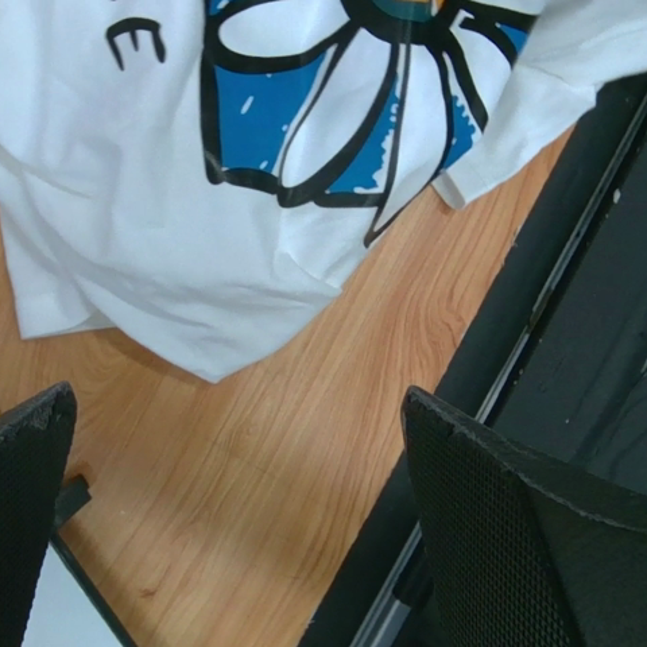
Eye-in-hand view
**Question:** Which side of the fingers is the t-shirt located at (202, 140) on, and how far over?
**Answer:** 16 millimeters to the left.

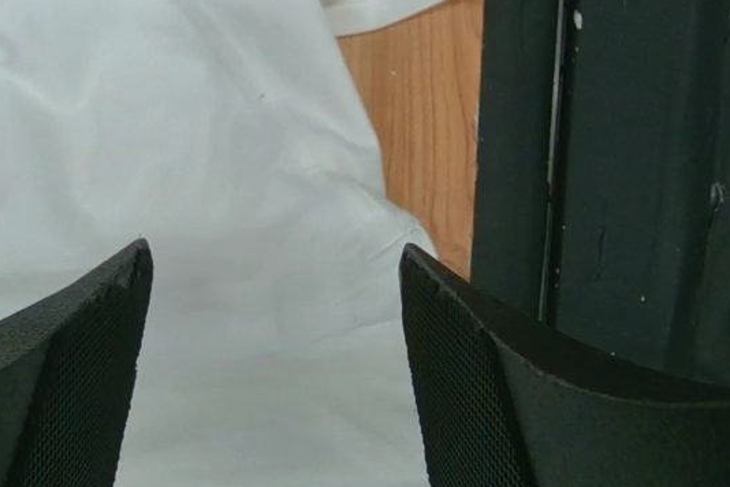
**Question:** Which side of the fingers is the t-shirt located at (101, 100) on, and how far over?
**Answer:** 69 millimeters to the left.

